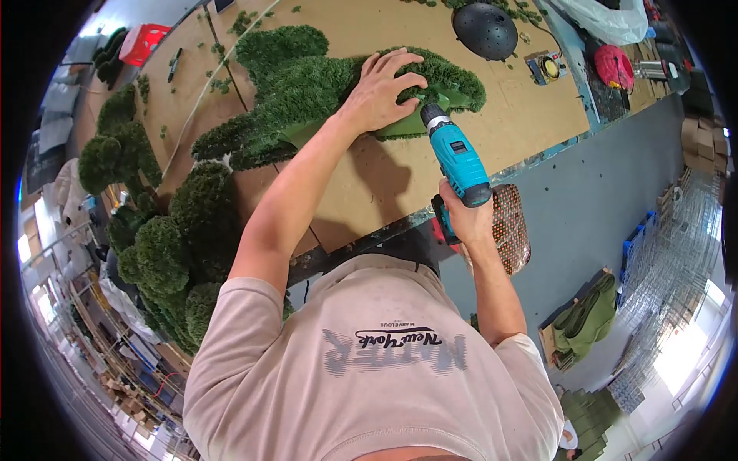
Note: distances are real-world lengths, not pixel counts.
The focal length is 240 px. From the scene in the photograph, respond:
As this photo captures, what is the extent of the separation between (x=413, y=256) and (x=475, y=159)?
0.42m

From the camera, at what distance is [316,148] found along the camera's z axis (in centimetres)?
31.8

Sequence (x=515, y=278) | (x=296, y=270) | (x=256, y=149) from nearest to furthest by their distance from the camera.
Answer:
(x=256, y=149) → (x=296, y=270) → (x=515, y=278)

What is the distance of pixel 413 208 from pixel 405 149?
17.0 centimetres

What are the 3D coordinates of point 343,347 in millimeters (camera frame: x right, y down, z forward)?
(-41, 129, 240)

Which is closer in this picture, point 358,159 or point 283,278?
point 283,278

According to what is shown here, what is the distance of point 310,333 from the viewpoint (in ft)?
0.82

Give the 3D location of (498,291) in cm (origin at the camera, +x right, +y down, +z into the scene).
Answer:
(19.3, 9.7, 34.1)

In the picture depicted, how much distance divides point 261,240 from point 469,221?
11.26 inches

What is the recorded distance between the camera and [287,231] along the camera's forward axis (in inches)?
11.94

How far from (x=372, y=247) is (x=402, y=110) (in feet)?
1.42

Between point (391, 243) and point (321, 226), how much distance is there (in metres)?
0.21

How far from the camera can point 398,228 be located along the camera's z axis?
2.286ft

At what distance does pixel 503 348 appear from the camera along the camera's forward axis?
0.32 meters

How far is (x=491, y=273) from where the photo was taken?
33.4 centimetres

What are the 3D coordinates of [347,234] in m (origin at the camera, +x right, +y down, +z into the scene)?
(-0.095, 0.007, 0.691)

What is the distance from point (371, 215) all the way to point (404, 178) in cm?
14.1

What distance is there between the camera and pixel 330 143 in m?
0.33

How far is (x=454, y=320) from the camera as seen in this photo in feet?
1.06

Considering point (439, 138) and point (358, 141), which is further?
point (358, 141)

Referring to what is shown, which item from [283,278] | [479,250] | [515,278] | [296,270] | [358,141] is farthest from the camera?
[515,278]

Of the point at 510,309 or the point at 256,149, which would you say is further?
the point at 256,149

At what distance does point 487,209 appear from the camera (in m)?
0.31
